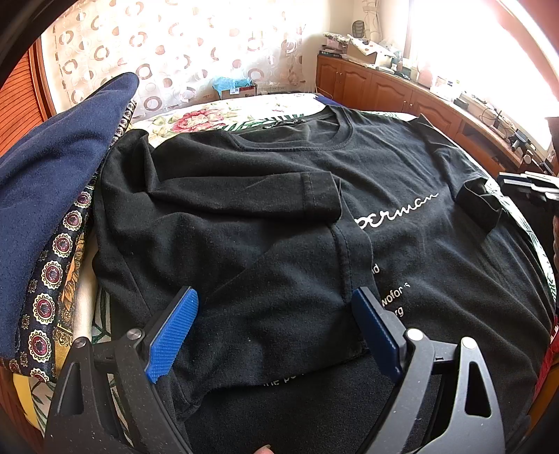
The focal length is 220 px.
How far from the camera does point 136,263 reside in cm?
11.3

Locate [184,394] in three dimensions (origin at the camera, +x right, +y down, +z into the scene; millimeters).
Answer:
(-46, 81, 80)

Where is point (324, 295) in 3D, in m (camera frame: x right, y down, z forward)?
(0.026, 0.032, 0.110)

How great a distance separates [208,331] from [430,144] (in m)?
0.34

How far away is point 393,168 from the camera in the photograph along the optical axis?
0.635ft

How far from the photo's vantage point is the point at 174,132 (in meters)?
0.83

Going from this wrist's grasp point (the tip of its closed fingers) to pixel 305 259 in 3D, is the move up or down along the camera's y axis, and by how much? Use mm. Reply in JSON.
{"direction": "up", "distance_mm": 22}

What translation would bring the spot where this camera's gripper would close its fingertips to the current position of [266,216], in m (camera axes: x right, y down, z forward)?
(-0.005, -0.047, 0.005)

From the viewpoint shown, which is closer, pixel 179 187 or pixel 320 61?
pixel 179 187

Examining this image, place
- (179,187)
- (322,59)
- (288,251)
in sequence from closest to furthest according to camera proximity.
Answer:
(288,251) < (179,187) < (322,59)

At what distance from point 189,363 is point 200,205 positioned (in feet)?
0.32

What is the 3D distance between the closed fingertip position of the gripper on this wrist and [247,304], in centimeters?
2.7

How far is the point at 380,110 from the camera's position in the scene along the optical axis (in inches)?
47.85

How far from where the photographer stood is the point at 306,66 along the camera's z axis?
5.003 ft

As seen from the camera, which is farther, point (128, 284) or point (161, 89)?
point (161, 89)

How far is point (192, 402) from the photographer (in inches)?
3.13

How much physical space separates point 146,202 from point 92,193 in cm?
4.5

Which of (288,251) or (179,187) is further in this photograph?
(179,187)

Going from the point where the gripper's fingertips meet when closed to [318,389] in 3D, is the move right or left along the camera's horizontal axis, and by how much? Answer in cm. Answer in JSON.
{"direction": "right", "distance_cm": 2.2}

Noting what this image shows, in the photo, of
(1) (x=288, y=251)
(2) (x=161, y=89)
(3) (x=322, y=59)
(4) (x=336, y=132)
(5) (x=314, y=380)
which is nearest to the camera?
(5) (x=314, y=380)

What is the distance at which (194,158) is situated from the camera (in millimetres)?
160

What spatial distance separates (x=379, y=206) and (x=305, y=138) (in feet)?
0.34

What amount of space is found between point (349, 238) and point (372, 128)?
20.7 cm

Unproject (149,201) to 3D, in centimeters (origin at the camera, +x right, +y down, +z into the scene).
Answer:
(-8.9, -2.4, 13.5)

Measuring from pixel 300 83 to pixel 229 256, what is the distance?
2.11m

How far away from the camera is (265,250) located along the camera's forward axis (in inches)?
4.85

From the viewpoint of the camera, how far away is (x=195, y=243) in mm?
121
